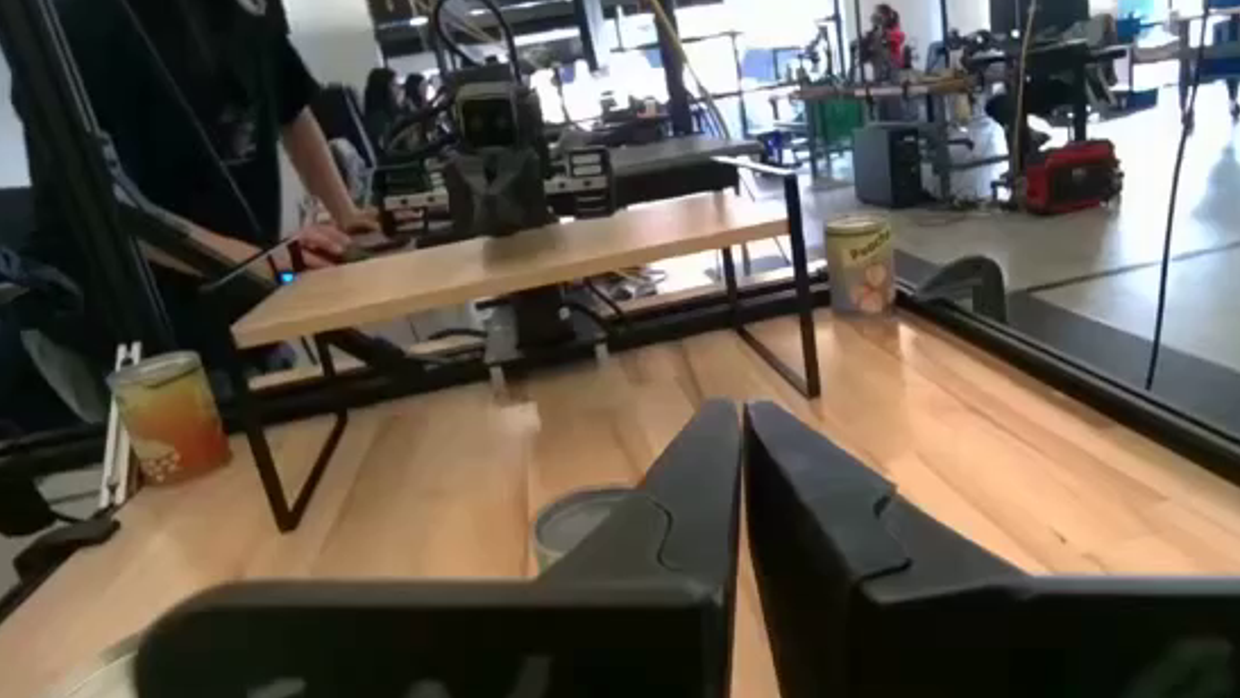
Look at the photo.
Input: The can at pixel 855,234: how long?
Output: 3.8 inches end to end.
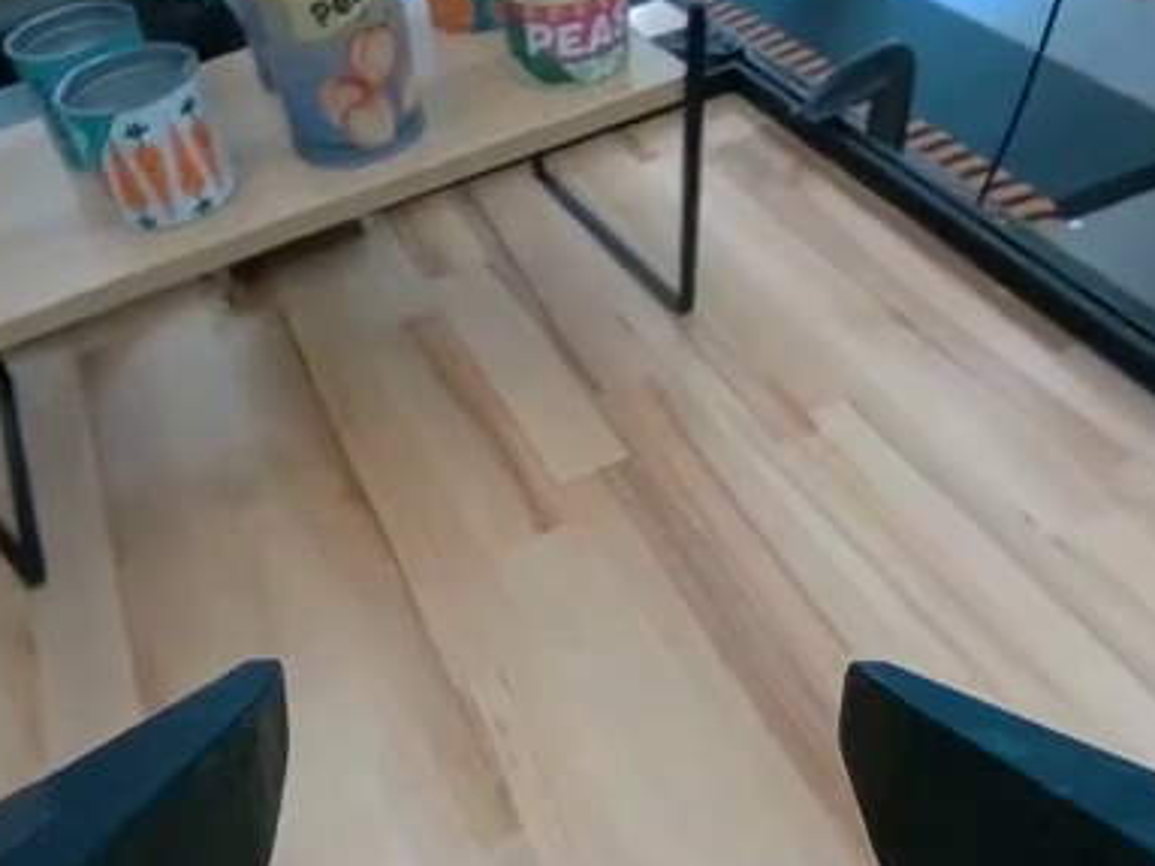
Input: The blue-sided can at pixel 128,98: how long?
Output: 3.2 inches end to end.
